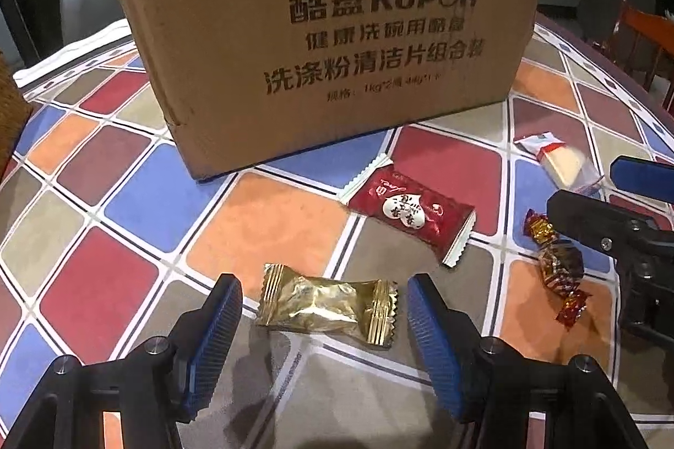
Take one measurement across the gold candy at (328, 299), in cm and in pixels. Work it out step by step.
True size ≈ 2.3 cm
Edges: (324, 334), (332, 279)
Apparent size = √((332 − 324)² + (334 − 279)²) = 56 px
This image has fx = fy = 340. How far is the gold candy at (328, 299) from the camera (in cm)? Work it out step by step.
Distance = focal length × true size ÷ apparent size = 340 × 2.3 ÷ 56 = 14.0 cm
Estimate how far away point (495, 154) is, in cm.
19.3
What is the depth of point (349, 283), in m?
0.14
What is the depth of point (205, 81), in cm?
13.9
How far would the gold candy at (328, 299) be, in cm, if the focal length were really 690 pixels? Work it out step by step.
Distance = focal length × true size ÷ apparent size = 690 × 2.3 ÷ 56 = 28.3 cm
